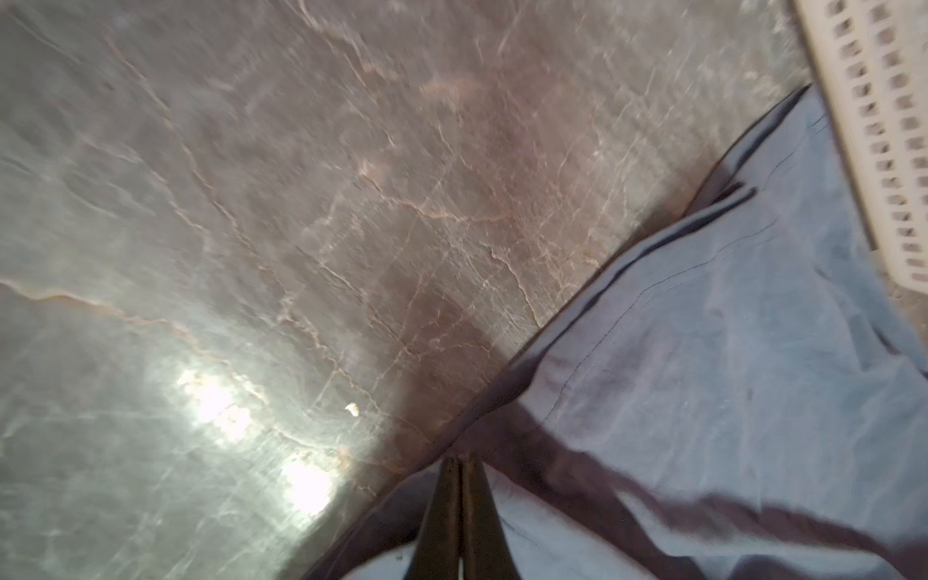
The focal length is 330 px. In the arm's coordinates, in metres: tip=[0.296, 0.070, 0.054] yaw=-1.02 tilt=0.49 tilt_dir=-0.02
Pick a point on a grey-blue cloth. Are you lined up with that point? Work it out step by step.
Grey-blue cloth: pixel (701, 431)
Going straight down, the gripper lands at: (427, 409)
Offset right in the picture ≈ 0.141 m
Offset up in the picture ≈ -0.024 m
Picture right, in the arm's axes = (cos(yaw), sin(yaw)) = (cos(-1.02), sin(-1.02)) = (0.523, -0.852)
Picture up, in the arm's axes = (-sin(yaw), cos(yaw)) = (0.852, 0.523)
Move = offset right · picture right + offset up · picture up = 0.141 · (0.523, -0.852) + (-0.024) · (0.852, 0.523) = (0.053, -0.133) m
Target = tip + move = (0.296, 0.070) + (0.053, -0.133) = (0.349, -0.063) m
Length of the move = √(0.053² + (-0.133)²) = 0.143 m
Lined up (within 0.02 m)? 0.143 ≥ 0.02, so no
